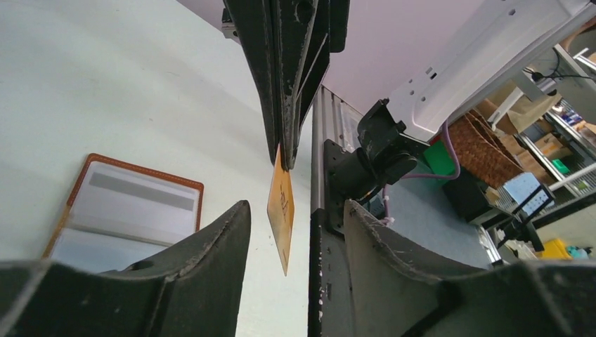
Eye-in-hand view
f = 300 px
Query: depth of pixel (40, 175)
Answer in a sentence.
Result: Pixel (40, 175) sits about 230 millimetres away.
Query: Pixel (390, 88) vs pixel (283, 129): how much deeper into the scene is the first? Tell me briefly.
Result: by 548 millimetres
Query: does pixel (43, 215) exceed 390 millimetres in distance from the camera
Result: no
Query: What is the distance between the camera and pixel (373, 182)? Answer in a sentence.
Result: It's roughly 429 millimetres from the lens.
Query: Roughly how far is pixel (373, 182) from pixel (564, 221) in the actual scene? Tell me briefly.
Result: Best guess: 4205 millimetres.
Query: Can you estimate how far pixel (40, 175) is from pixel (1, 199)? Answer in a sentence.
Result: They're about 29 millimetres apart.
